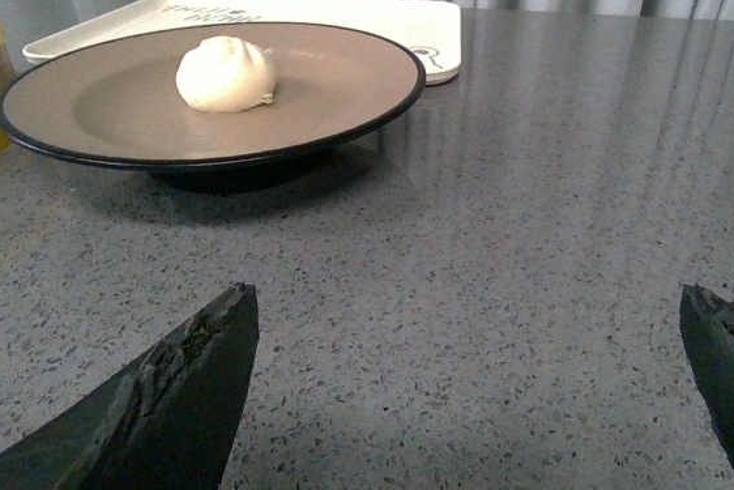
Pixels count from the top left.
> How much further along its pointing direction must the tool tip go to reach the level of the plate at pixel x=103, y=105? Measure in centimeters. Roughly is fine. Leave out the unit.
19
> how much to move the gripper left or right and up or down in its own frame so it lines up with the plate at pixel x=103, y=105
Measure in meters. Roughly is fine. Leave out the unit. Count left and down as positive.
+0.18, +0.04
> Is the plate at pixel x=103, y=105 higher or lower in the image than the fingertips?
higher
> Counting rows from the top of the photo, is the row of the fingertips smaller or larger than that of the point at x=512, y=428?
smaller
